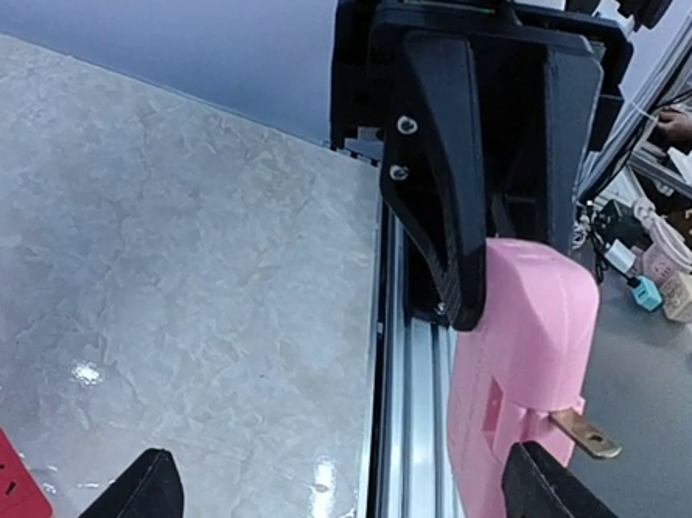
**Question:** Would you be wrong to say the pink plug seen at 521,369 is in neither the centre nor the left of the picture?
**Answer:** no

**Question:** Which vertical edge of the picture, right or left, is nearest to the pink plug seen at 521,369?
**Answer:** right

